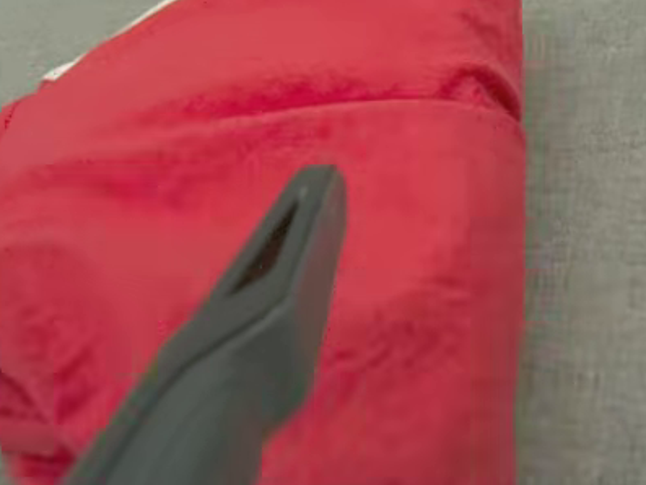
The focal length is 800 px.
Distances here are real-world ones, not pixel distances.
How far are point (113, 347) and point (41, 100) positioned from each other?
12.0 cm

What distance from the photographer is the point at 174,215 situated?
180 millimetres

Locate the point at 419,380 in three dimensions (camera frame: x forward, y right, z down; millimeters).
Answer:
(143, 17, 24)

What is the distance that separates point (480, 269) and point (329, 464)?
0.045 meters

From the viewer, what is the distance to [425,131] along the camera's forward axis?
0.169 meters

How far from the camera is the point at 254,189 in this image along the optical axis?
178 millimetres

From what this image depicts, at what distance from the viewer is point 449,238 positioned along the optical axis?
0.154 meters

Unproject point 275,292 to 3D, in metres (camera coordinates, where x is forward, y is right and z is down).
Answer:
(0.090, -0.005, 0.005)

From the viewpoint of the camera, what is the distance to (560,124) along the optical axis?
0.709 feet

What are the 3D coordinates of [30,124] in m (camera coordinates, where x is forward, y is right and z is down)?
(0.234, -0.079, -0.033)

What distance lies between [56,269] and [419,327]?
67 mm

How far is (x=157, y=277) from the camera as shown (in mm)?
160

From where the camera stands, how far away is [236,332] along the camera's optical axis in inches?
3.38

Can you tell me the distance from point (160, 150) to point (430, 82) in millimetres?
63

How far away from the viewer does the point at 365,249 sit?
15.6cm

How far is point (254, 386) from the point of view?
86mm

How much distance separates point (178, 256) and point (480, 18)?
3.46 inches
